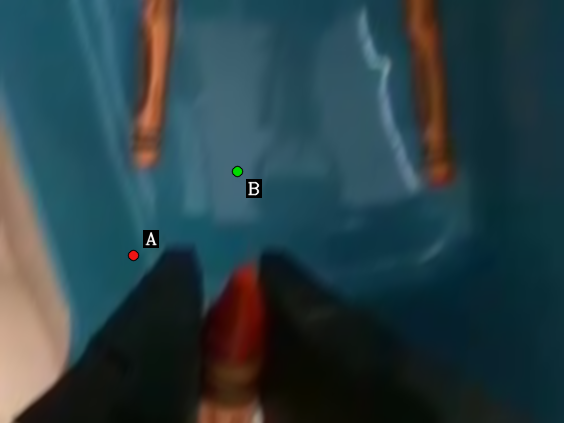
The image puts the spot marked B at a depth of 24.7 centimeters.
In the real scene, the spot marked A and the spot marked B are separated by 4.6 centimeters, point to point.
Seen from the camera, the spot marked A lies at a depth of 25.1 centimeters.
